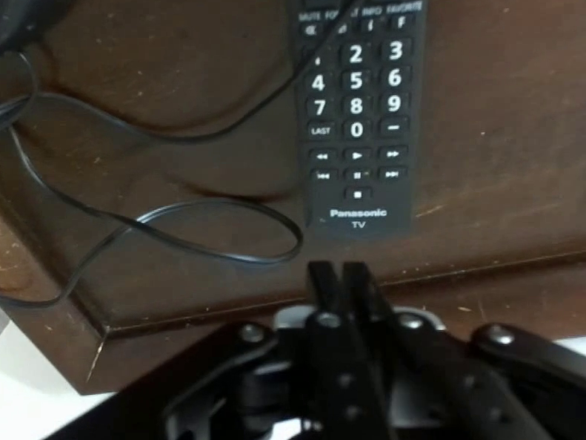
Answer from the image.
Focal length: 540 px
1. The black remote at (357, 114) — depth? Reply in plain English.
The black remote at (357, 114) has a depth from the camera of 0.227 m.
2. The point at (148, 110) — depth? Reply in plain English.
The point at (148, 110) has a depth from the camera of 0.262 m.
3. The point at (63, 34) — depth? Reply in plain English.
The point at (63, 34) has a depth from the camera of 0.241 m.
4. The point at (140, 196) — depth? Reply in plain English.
The point at (140, 196) has a depth from the camera of 0.296 m.
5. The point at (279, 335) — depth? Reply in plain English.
The point at (279, 335) has a depth from the camera of 0.120 m.
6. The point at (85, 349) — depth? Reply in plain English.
The point at (85, 349) has a depth from the camera of 0.353 m.
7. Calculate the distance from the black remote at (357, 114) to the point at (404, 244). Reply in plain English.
The straight-line distance between the black remote at (357, 114) and the point at (404, 244) is 0.097 m.
